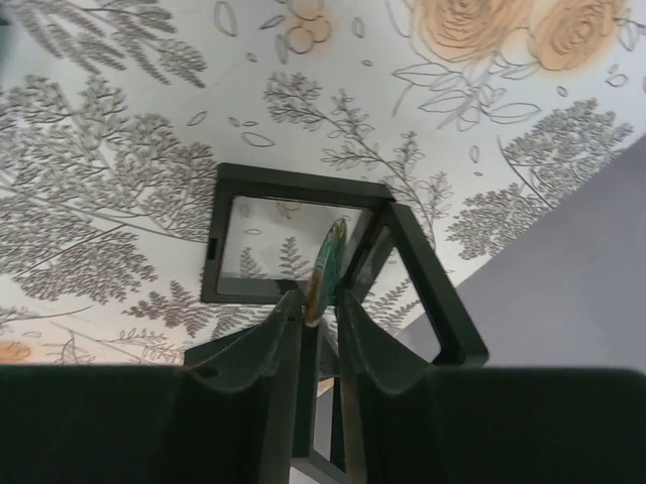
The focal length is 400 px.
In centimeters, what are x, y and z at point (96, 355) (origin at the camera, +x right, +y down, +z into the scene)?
(-12.0, 5.8, 20.8)

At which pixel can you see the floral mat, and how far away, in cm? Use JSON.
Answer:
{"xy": [112, 121], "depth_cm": 12.3}

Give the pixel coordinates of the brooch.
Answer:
[327,263]

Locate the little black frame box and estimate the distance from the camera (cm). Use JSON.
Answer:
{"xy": [294, 178], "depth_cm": 14.8}

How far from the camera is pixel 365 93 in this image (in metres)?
0.133

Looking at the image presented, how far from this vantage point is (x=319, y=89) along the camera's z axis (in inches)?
5.07

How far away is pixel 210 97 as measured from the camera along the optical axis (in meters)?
0.124

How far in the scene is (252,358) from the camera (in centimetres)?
8.3

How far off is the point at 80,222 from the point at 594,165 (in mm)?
219

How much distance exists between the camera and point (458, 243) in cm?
20.0

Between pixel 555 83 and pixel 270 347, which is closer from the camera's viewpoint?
pixel 270 347

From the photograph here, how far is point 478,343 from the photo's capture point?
112 mm

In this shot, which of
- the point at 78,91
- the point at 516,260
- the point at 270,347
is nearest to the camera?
the point at 270,347

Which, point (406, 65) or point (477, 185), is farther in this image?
point (477, 185)

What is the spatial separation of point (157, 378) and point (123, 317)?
178mm

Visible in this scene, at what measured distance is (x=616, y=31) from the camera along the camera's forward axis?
134mm

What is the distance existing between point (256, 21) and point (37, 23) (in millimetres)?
56

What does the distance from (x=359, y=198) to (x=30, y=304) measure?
0.150 meters

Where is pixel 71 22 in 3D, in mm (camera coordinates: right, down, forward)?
(-66, -58, 102)

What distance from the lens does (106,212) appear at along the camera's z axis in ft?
0.479
